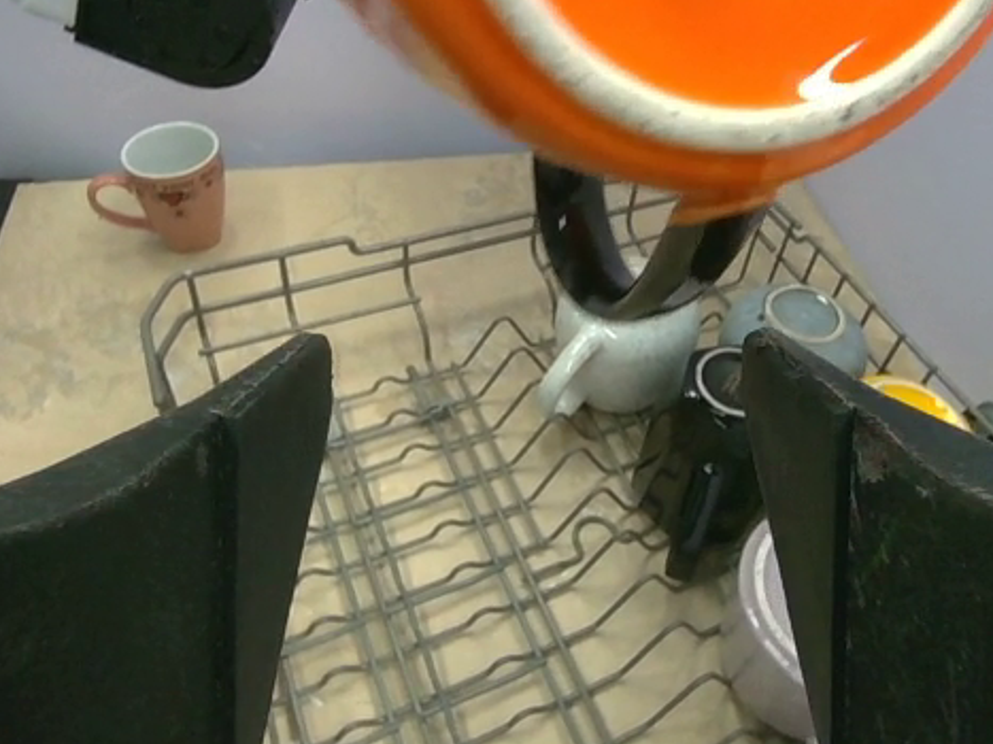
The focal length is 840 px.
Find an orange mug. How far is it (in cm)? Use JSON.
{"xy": [171, 160], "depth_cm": 64.4}
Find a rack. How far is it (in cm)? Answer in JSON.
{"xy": [487, 606], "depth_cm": 47.4}
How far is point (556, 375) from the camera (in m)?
0.521
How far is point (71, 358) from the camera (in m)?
0.584
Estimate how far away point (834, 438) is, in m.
0.102
